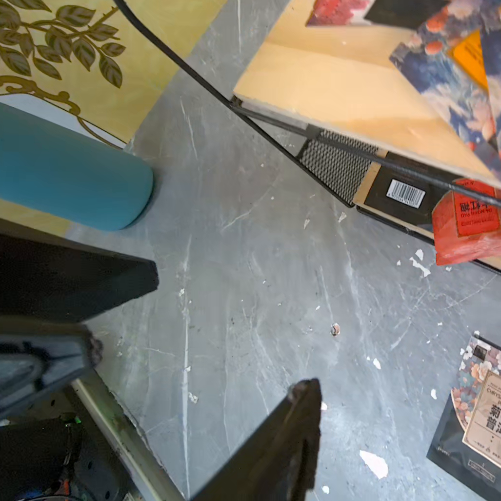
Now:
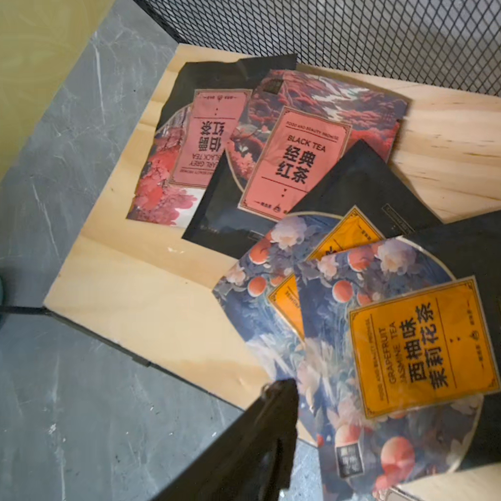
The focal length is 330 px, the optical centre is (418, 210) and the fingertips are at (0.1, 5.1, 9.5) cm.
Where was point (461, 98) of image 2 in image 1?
out of view
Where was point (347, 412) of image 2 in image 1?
out of view
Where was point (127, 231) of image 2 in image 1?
[306, 34]
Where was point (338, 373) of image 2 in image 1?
out of view
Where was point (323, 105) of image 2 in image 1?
out of view
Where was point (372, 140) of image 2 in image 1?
out of view
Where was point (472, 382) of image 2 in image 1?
out of view
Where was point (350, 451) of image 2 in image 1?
out of view
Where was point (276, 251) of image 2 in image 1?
[452, 21]
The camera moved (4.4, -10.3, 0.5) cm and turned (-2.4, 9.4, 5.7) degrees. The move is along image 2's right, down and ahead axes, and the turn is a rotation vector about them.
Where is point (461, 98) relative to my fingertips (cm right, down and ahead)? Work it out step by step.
In image 1: out of view, so can't triangulate
Depth ≈ 15.1 cm
Right of the camera ≈ 2.0 cm
Down from the camera ≈ -4.8 cm
From the fingertips = (right, down, depth) − fingertips = (2.0, -4.8, 15.1) − (0.1, 5.1, 9.5) = (1.9, -9.9, 5.6) cm
Would the fingertips close on that exact spot? no
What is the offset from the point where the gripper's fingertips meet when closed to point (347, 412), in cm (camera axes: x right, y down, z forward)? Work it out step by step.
In image 1: out of view, so can't triangulate
Depth ≈ 12.2 cm
Right of the camera ≈ -2.7 cm
Down from the camera ≈ 7.0 cm
From the fingertips = (right, down, depth) − fingertips = (-2.7, 7.0, 12.2) − (0.1, 5.1, 9.5) = (-2.8, 1.9, 2.7) cm
Would the fingertips close on that exact spot? no
